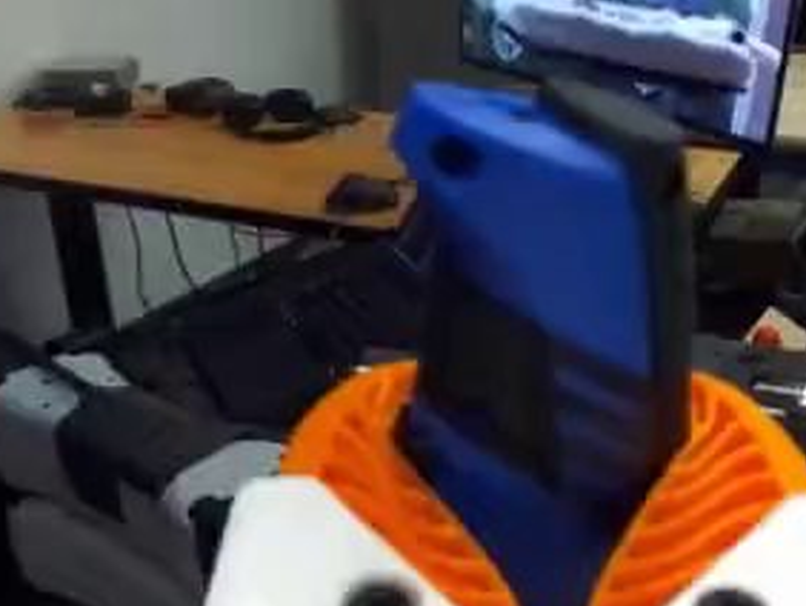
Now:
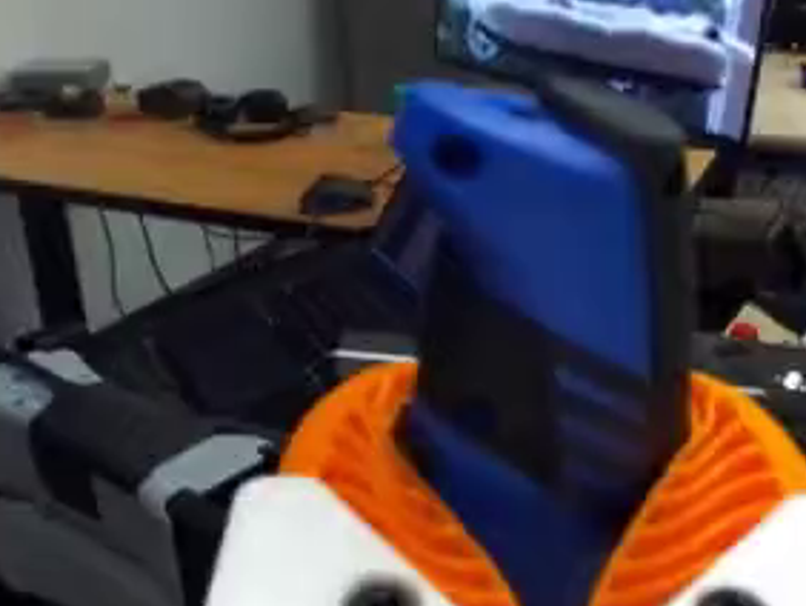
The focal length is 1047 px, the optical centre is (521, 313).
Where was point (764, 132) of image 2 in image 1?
[788, 134]
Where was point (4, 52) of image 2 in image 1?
[31, 51]
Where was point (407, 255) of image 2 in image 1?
[426, 256]
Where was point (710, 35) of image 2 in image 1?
[734, 37]
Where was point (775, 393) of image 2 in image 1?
[796, 400]
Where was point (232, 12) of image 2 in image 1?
[259, 11]
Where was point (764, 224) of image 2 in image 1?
[789, 225]
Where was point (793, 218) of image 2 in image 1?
out of view
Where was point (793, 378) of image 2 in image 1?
out of view
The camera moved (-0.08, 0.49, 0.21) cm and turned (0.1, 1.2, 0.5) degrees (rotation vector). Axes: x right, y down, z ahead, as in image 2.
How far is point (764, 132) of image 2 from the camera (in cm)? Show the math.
In image 1: (788, 134)
Lens distortion: small
With the camera's turn undone = (788, 134) rotated by (-0.1, -1.2, -0.5) degrees = (763, 135)
Shift in y = 135 - 132 = 3 px, too small to triangulate
Estimated depth ≈ 221.3 cm
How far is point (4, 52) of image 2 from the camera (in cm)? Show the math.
In image 1: (31, 51)
Lens distortion: small
With the camera's turn undone = (31, 51) rotated by (-0.1, -1.2, -0.5) degrees = (2, 55)
Shift in y = 55 - 52 = 3 px, too small to triangulate
Estimated depth ≈ 267.5 cm
